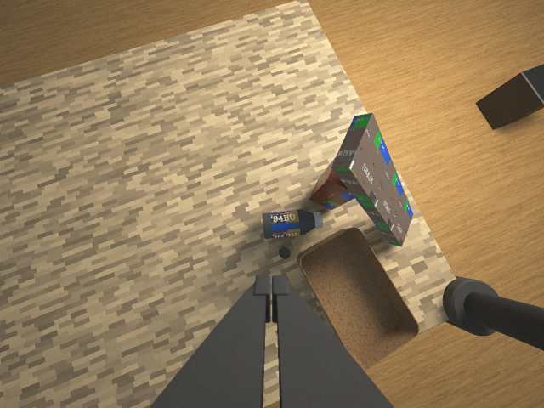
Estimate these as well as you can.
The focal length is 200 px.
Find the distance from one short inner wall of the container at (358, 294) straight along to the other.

around 186 millimetres

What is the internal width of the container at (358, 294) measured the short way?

around 115 millimetres

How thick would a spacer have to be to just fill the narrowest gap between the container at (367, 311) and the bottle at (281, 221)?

around 21 millimetres

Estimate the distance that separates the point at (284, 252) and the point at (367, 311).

around 180 millimetres

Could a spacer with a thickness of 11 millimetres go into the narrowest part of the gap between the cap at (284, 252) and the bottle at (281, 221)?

yes

